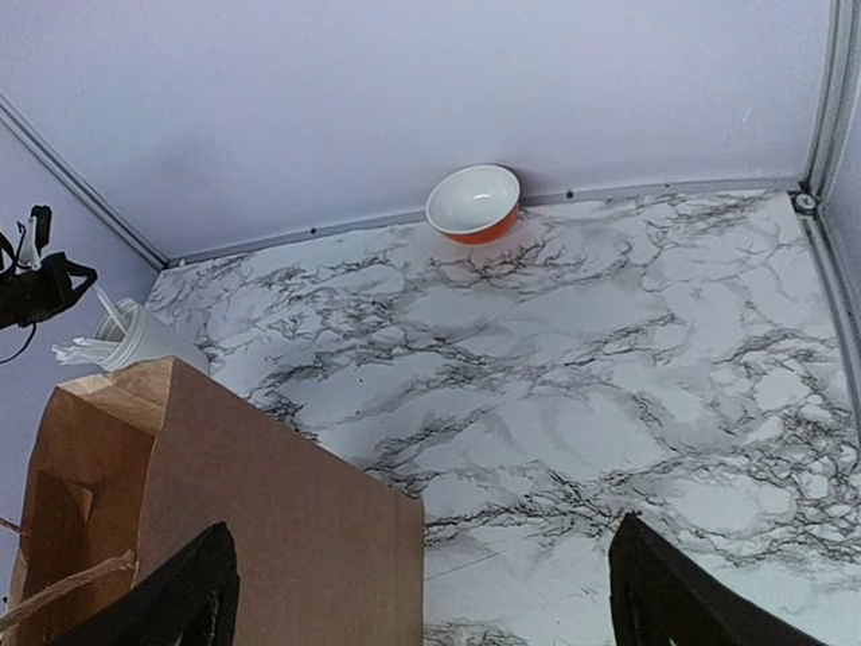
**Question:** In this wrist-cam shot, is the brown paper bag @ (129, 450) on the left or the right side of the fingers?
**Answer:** left

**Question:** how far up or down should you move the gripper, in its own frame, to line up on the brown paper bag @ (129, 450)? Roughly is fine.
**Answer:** down 10 cm

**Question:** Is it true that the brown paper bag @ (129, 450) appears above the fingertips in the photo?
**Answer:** yes

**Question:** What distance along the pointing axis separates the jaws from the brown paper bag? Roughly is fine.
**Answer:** roughly 13 cm

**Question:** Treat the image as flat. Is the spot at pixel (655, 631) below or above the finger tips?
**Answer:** below

